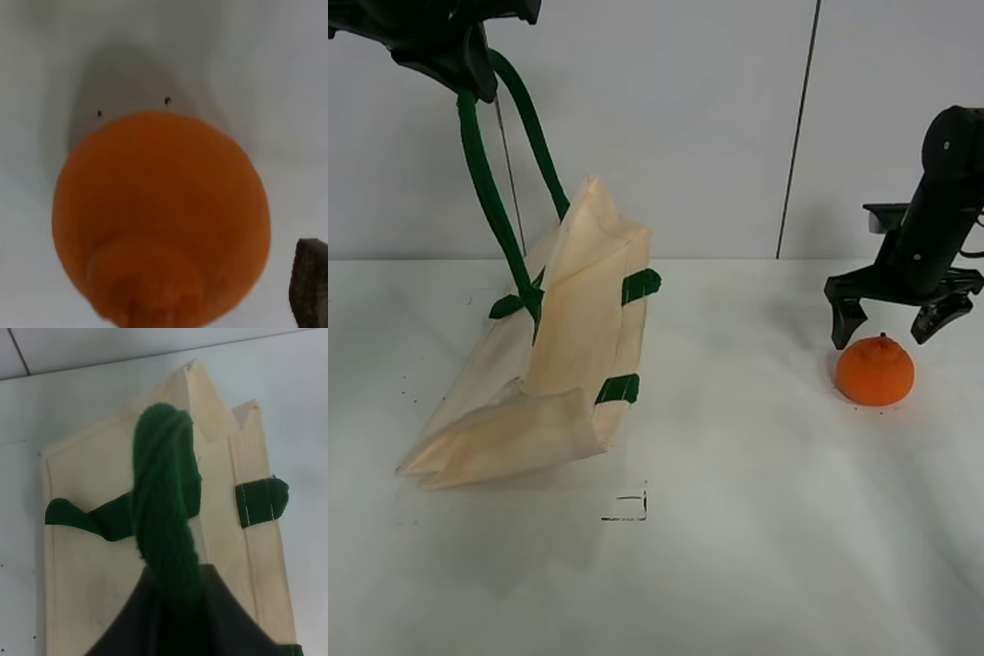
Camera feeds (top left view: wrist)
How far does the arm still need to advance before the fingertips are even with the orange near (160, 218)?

around 0.6 inches

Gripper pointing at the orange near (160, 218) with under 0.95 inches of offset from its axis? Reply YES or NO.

YES

